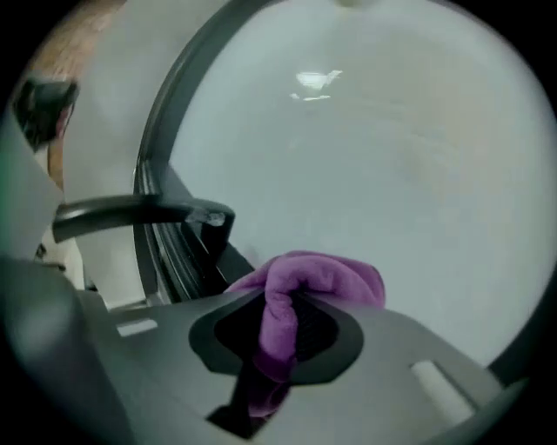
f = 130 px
Could you estimate how far point (345, 316) is from the camera? A rough figure will do.
About 5 cm

Could you estimate how far point (279, 293) is from the camera? A rough figure will do.
About 9 cm

Could you estimate how far point (339, 319) is from the camera? A rough figure will do.
About 5 cm

